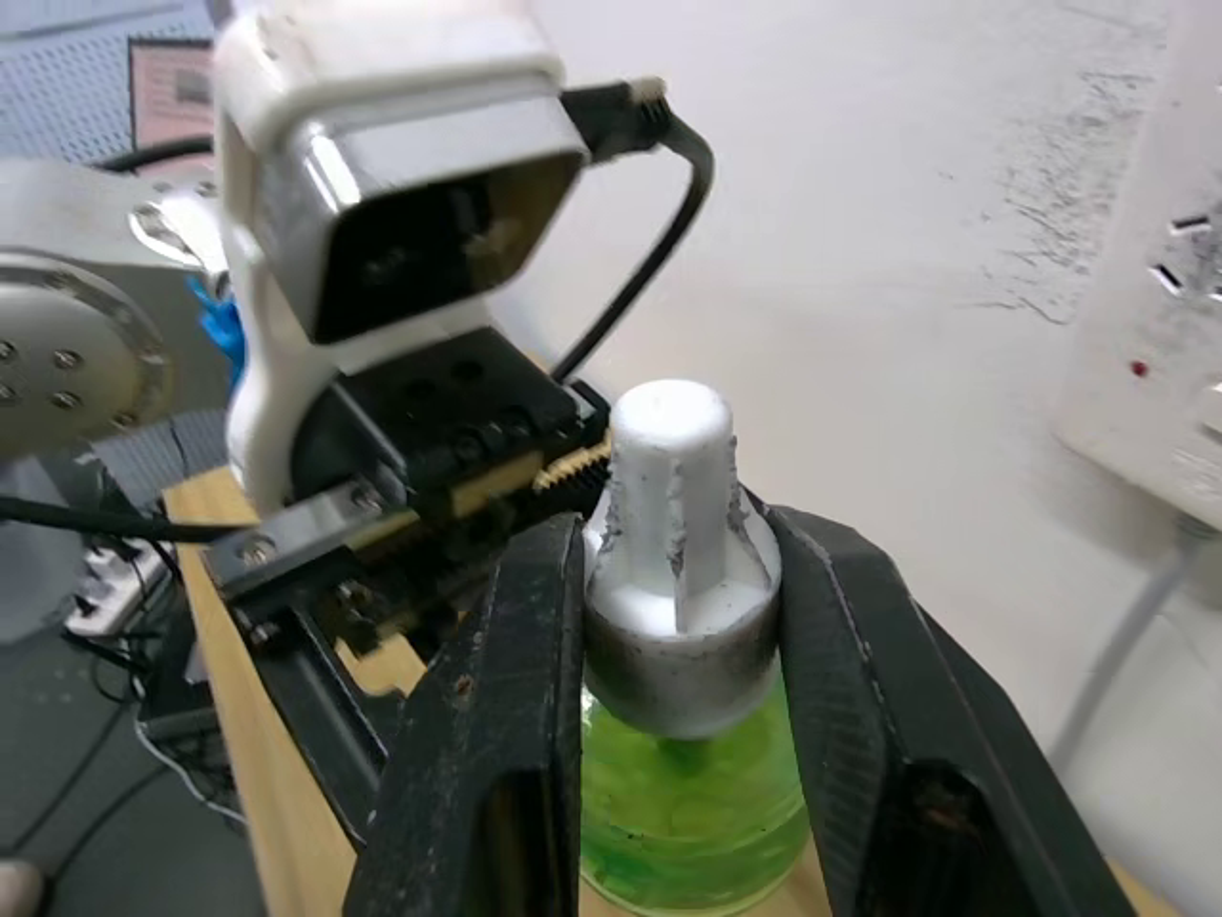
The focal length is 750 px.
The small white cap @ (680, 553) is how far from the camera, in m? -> 0.083 m.
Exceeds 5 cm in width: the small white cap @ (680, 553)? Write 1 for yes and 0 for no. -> 0
